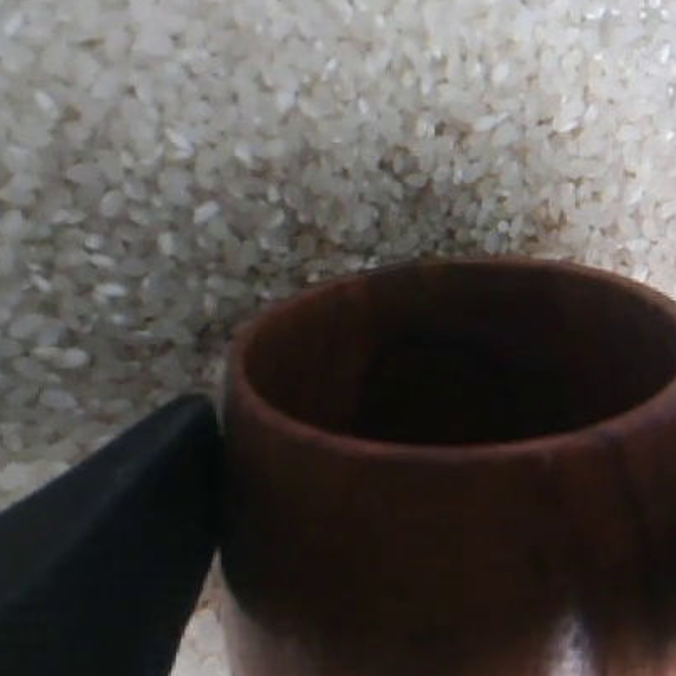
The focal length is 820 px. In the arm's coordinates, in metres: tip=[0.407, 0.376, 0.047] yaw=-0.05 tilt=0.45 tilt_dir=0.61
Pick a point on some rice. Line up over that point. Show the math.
Rice: pixel (264, 103)
Going straight down, the gripper lands at: (473, 501)
Offset right in the image: about -0.027 m
Offset up in the image: about 0.058 m
Image right, in the arm's axes = (cos(yaw), sin(yaw)) = (cos(-0.05), sin(-0.05)) = (0.999, -0.050)
Image up, in the arm's axes = (-sin(yaw), cos(yaw)) = (0.050, 0.999)
Move = offset right * image right + offset up * image up = -0.027 * (0.999, -0.050) + 0.058 * (0.050, 0.999) = (-0.024, 0.059) m
New position = tip + move = (0.407, 0.376) + (-0.024, 0.059) = (0.383, 0.435) m
Distance to move = sqrt((-0.024)^2 + 0.059^2) = 0.064 m
Lined up before the move (within 0.02 m)? 0.064 >= 0.02, so no
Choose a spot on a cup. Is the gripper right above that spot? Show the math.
Cup: pixel (472, 507)
Going straight down, the gripper lands at: (473, 501)
Offset right in the image: about -0.015 m
Offset up in the image: about 0.013 m
Image right, in the arm's axes = (cos(yaw), sin(yaw)) = (cos(-0.05), sin(-0.05)) = (0.999, -0.050)
Image up, in the arm's axes = (-sin(yaw), cos(yaw)) = (0.050, 0.999)
Move = offset right * image right + offset up * image up = -0.015 * (0.999, -0.050) + 0.013 * (0.050, 0.999) = (-0.014, 0.014) m
New position = tip + move = (0.407, 0.376) + (-0.014, 0.014) = (0.393, 0.390) m
Distance to move = sqrt((-0.014)^2 + 0.014^2) = 0.01980 m
Lined up (within 0.02 m)? 0.01980 < 0.02, so yes
